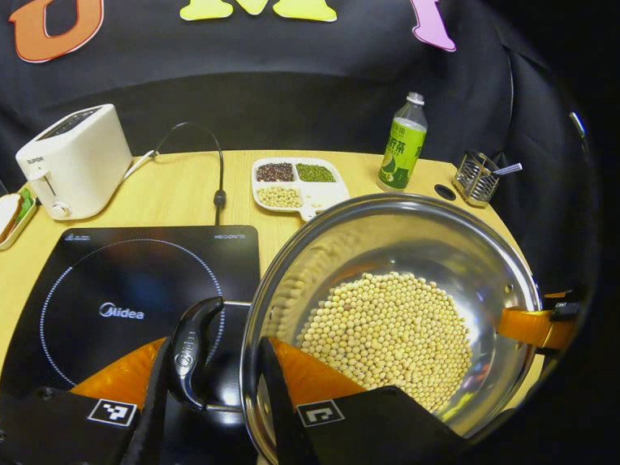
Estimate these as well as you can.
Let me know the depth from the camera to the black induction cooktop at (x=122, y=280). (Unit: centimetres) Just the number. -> 20.8
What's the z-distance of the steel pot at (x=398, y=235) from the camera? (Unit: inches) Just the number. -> 8.9
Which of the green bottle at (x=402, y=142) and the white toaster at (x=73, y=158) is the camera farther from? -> green bottle
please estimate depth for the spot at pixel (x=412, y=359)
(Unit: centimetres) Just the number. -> 18.1
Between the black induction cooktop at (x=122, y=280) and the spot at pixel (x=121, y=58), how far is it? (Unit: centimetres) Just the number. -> 53.1
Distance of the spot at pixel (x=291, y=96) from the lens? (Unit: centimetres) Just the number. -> 52.0
